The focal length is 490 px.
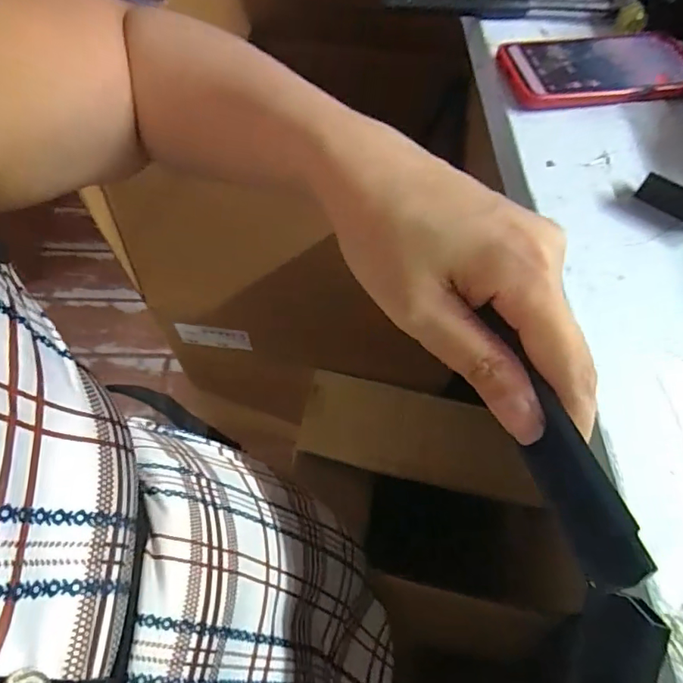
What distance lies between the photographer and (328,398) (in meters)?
0.694

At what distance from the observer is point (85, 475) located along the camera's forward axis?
8.64 inches

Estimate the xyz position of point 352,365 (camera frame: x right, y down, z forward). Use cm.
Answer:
(1.5, 3.5, 69.7)

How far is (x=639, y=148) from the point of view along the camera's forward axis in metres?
0.389

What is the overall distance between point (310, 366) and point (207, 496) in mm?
365

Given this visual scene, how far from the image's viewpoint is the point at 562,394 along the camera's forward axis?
160mm

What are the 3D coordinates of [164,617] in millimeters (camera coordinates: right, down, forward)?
(-103, 161, 277)

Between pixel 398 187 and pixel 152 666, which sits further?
pixel 152 666

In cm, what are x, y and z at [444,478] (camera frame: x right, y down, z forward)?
(13.5, 17.9, 63.2)

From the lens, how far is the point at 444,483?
63.3cm

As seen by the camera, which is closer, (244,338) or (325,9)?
(244,338)

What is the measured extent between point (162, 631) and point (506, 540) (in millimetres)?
489

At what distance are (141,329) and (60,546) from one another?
1048mm

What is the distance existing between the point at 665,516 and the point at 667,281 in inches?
6.23

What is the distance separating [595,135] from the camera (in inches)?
15.32

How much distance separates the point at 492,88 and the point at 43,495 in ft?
1.420

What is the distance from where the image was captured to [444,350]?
0.172 m

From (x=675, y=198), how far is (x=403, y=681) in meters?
0.547

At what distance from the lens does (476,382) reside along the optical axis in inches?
6.78

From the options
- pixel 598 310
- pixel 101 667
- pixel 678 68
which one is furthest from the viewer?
pixel 678 68

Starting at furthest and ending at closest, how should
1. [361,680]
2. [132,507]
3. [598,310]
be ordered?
[361,680] > [598,310] > [132,507]

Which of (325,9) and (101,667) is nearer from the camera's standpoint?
(101,667)

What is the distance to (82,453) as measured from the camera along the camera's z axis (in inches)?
8.68
